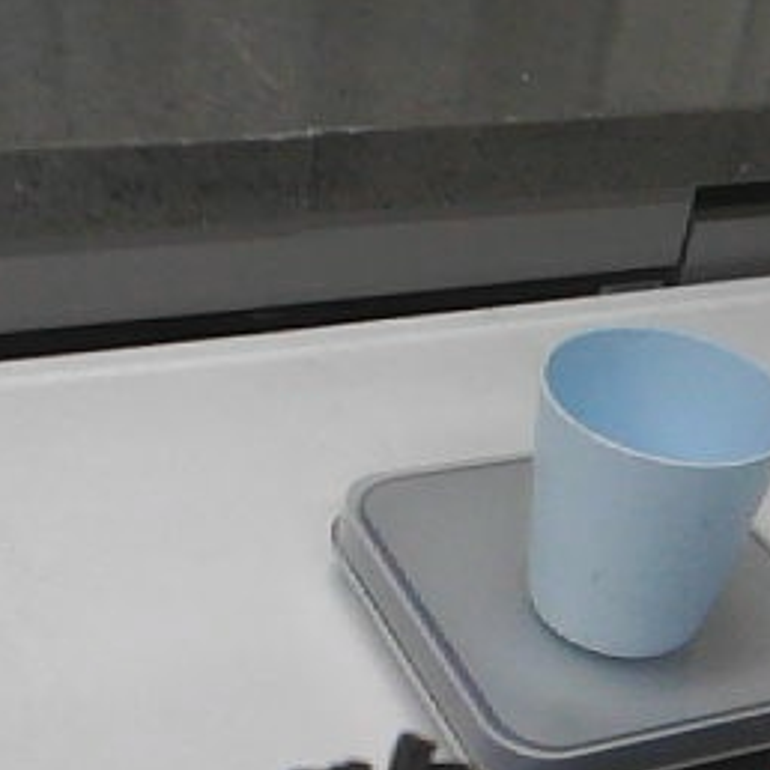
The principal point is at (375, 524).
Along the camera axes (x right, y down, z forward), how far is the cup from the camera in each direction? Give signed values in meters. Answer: [0.076, -0.005, 0.416]
